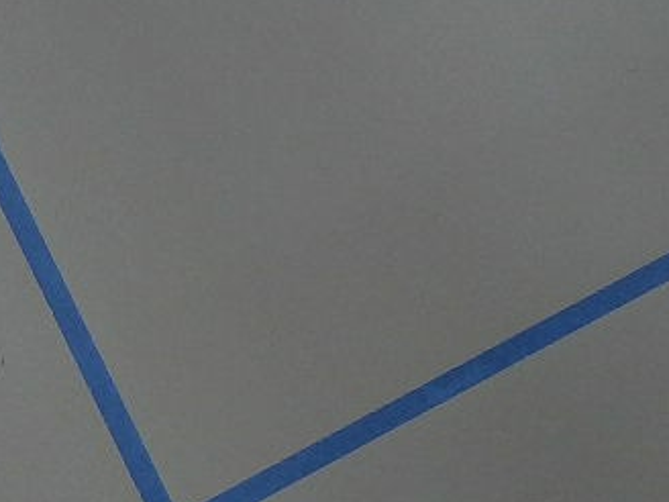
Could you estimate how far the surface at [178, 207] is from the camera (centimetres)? 40.0 centimeters
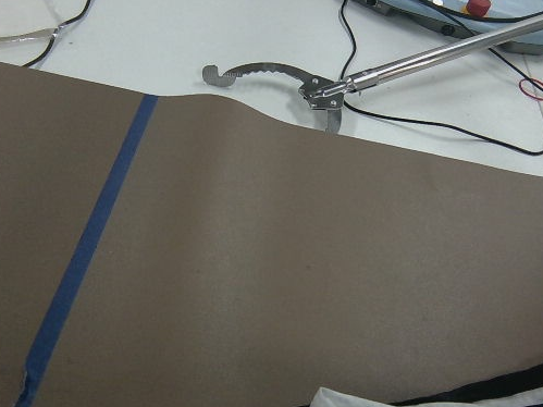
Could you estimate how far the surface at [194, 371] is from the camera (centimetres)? 24.2 centimeters
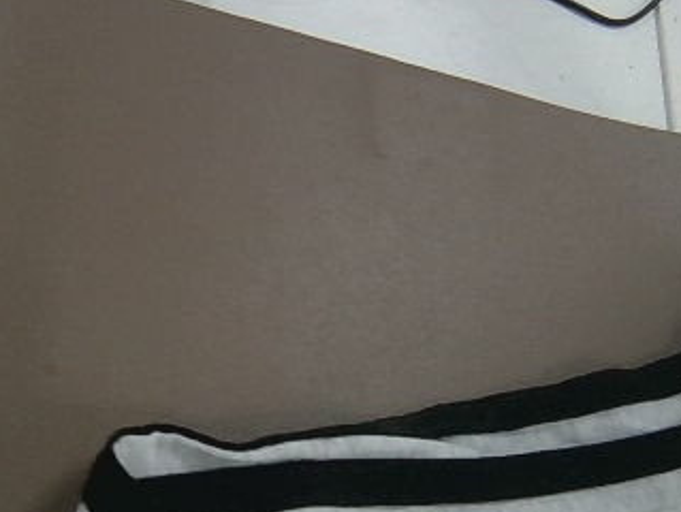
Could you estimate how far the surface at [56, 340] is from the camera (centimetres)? 22.9 centimeters
